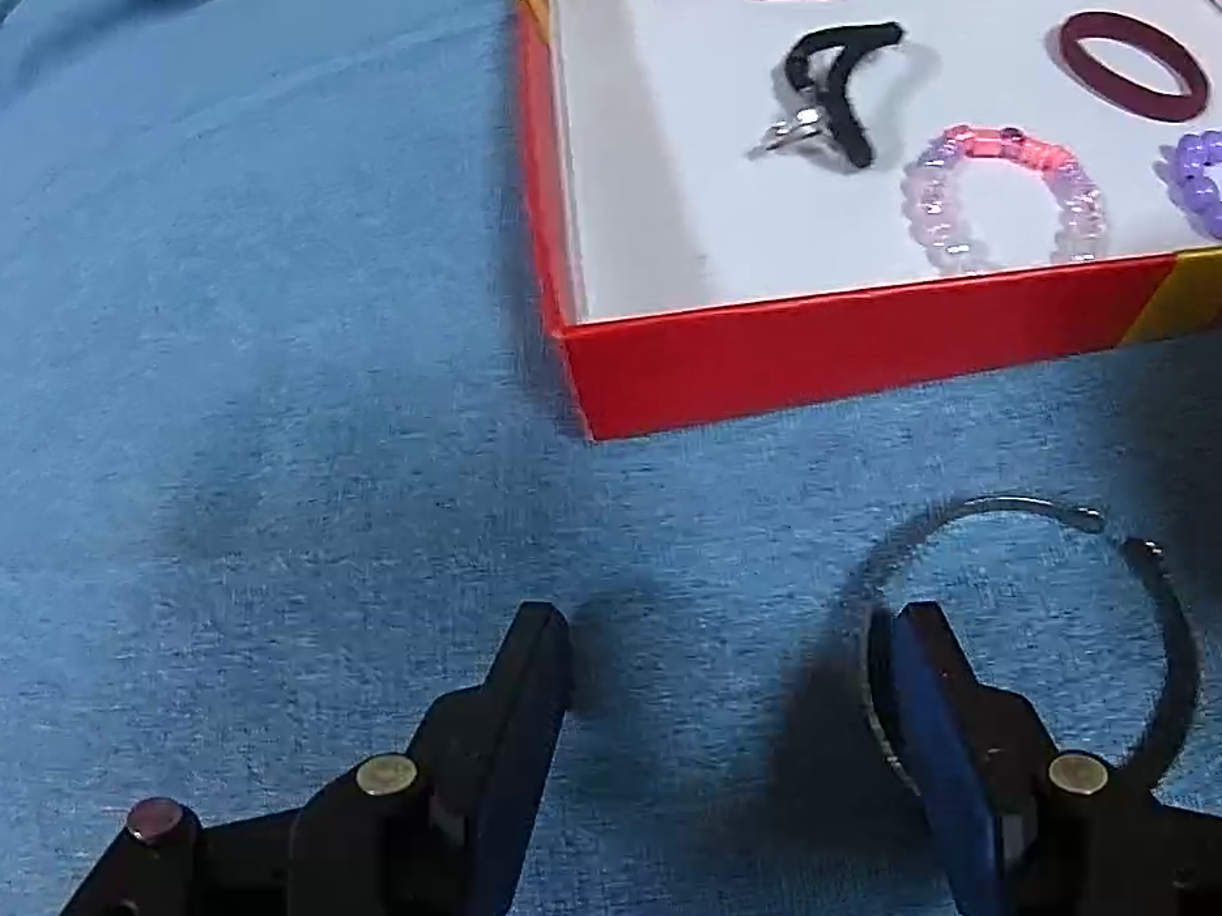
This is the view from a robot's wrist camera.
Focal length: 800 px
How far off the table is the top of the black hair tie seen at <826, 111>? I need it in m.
0.018 metres
